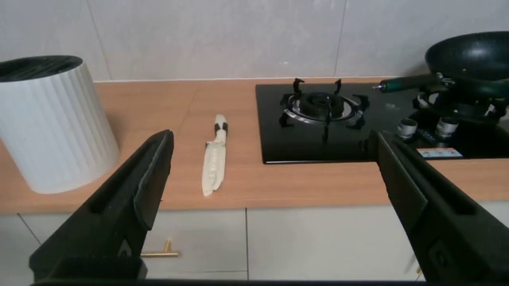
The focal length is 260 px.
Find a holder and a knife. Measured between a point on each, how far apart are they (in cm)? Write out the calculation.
Holder: at (52, 123), depth ≈ 38.2 cm
Knife: at (214, 154), depth ≈ 52.5 cm
Gap in the image plane ≈ 22.4 cm
Depth gap = 52.5 - 38.2 = 14.3 cm
Total distance = sqrt(gap in the image plane^2 + depth gap^2) = sqrt(22.4^2 + 14.3^2) = 26.6 cm
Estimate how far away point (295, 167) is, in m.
0.513
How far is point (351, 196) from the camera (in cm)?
45.2
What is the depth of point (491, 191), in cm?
45.8
